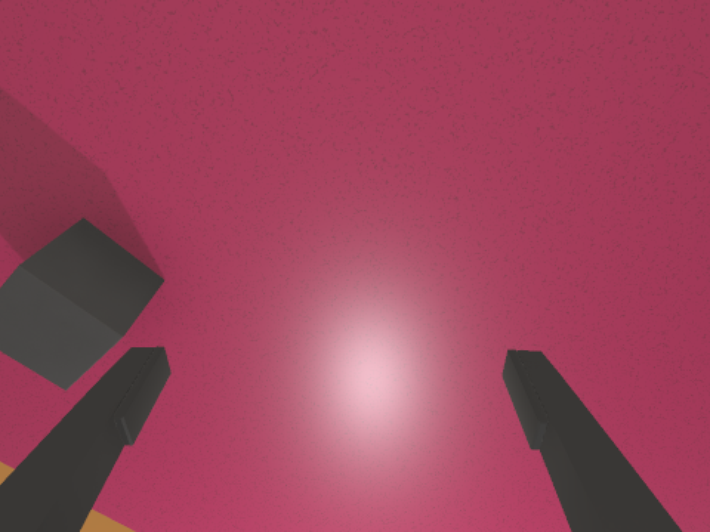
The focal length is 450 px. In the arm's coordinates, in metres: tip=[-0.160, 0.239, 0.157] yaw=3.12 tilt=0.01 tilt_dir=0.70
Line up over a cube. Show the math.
Cube: pixel (67, 305)
Spot straight below the gripper: (348, 208)
Error right in the image ≈ -0.124 m
Error up in the image ≈ -0.028 m
Image right, in the arm's axes = (cos(yaw), sin(yaw)) = (cos(3.12), sin(3.12)) = (-1.000, 0.022)
Image up, in the arm's axes = (-sin(yaw), cos(yaw)) = (-0.022, -1.000)
Move = error right * image right + error up * image up = -0.124 * (-1.000, 0.022) + (-0.028) * (-0.022, -1.000) = (0.125, 0.025) m
Target = tip + move = (-0.160, 0.239) + (0.125, 0.025) = (-0.035, 0.264) m
Distance to move = sqrt(0.125^2 + 0.025^2) = 0.127 m
Lined up before moving (within 0.02 m)? 0.127 >= 0.02, so no
